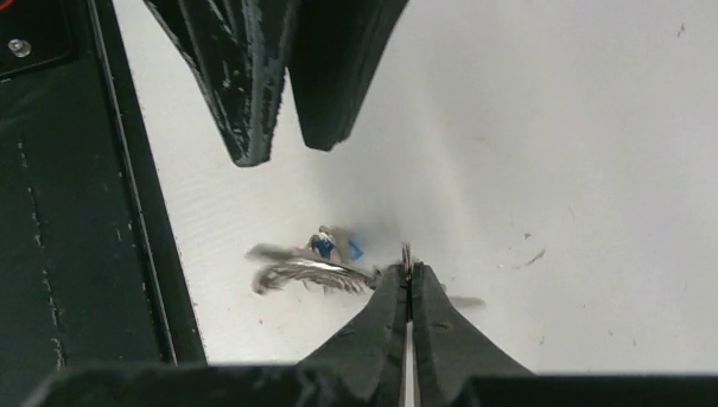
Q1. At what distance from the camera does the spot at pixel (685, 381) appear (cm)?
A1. 3.1 centimeters

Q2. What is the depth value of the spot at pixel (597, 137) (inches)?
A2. 14.1 inches

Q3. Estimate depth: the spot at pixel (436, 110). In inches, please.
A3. 14.8 inches

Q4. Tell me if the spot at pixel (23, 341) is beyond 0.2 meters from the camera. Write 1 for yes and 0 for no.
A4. 1

